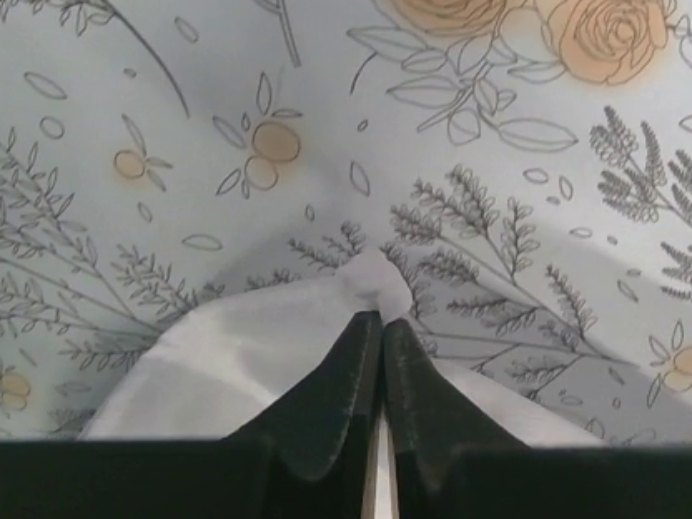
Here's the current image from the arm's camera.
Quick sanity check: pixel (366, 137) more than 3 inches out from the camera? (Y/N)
Y.

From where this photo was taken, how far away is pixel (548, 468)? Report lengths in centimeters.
It's roughly 3.3 centimeters from the lens.

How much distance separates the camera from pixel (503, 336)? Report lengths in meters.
Close to 0.195 meters.

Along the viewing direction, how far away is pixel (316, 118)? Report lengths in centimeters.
Approximately 17.1 centimeters.

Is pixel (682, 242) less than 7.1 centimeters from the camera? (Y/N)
N.

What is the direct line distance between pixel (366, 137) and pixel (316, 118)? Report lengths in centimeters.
Roughly 1.4 centimeters.

